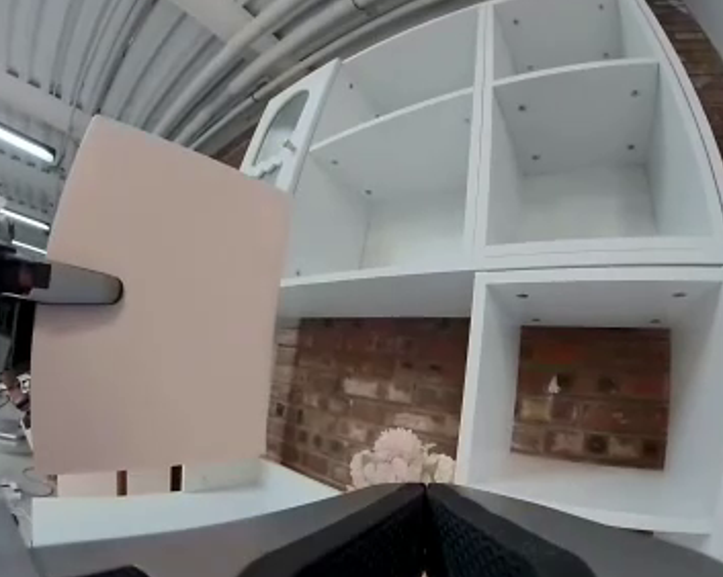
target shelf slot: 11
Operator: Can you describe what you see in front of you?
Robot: A white shelving unit with open compartments stands in front of a brick wall, with pale flowers below it. On the left, a flat pale pink panel is in view with a grey rod-like part against it. Overhead there is a corrugated ceiling with pipes and strip lights.
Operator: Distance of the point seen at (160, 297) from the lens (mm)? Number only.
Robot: 285
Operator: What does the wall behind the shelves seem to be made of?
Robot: It seems to be made of brick.
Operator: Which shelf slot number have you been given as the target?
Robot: The target shelf slot is 11.
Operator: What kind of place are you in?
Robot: An indoor room with an industrial-style ceiling
